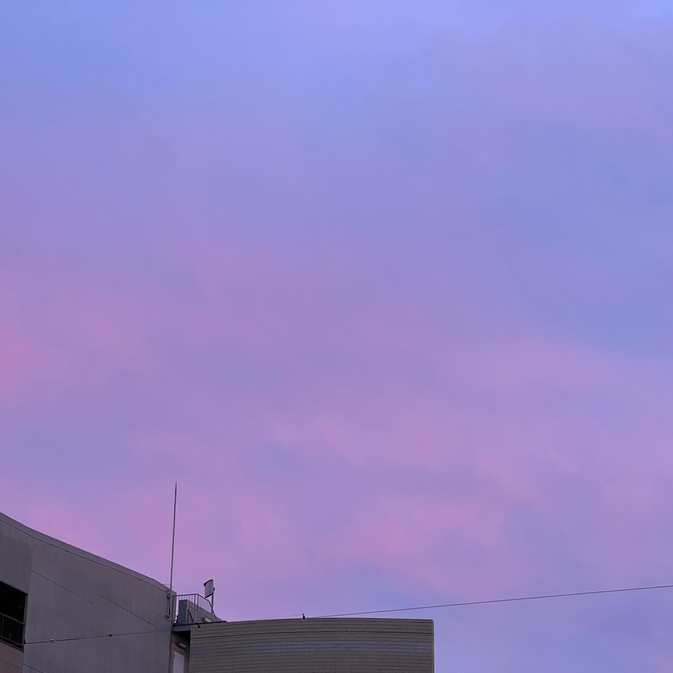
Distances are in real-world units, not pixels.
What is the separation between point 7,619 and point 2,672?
2321 millimetres

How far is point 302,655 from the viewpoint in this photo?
60344 mm

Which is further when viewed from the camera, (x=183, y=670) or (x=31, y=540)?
(x=183, y=670)

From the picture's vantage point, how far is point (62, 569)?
190 ft

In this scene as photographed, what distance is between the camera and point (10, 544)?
54.3 m

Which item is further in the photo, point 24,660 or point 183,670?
point 183,670

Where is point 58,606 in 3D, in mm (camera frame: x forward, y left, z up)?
(57344, 12524, -12166)

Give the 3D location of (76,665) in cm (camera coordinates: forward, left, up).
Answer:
(5809, 1186, -1501)

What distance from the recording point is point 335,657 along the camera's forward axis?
60062 millimetres

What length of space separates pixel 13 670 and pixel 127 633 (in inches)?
344

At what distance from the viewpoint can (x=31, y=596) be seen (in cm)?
5547

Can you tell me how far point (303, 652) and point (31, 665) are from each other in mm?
12762

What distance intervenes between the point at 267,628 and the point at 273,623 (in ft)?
1.19

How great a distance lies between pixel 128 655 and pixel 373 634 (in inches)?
474

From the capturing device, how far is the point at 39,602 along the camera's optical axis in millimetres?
56031

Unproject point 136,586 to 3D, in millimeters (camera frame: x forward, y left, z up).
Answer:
(63562, 9965, -12483)

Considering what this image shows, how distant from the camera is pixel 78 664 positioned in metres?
58.2

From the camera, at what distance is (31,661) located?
5522cm

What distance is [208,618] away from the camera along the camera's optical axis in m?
69.3

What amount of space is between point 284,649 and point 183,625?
7.43 m
